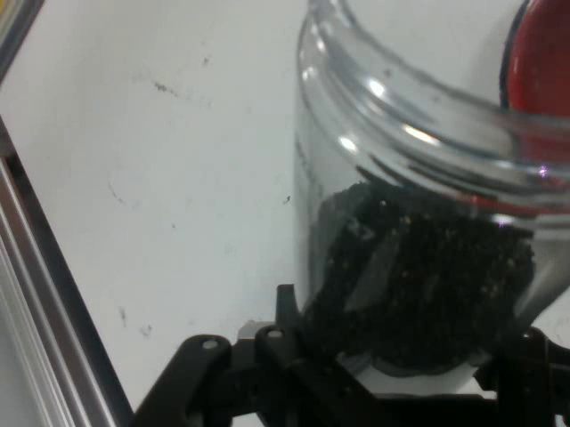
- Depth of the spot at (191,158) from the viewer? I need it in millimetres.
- The distance from the camera to the spot at (191,158) is 478 millimetres.
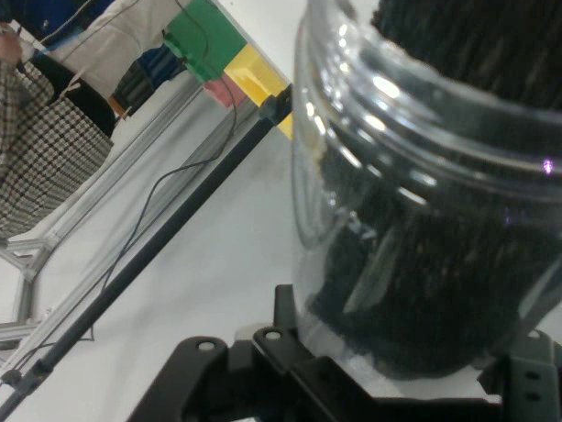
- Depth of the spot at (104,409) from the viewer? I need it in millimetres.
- The distance from the camera to the spot at (104,409) is 1322 millimetres.
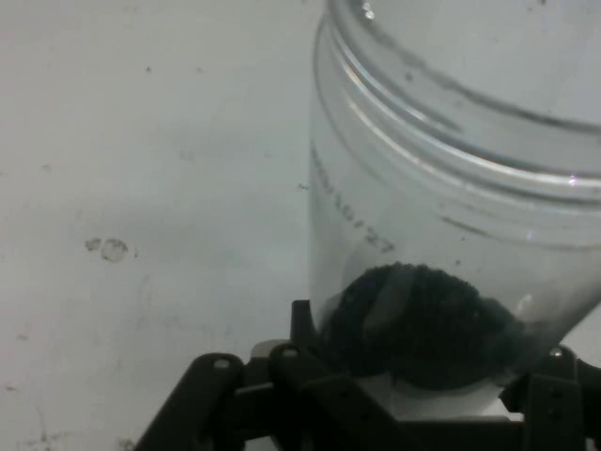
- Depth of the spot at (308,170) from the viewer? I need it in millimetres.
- The distance from the camera to the spot at (308,170) is 306 millimetres.
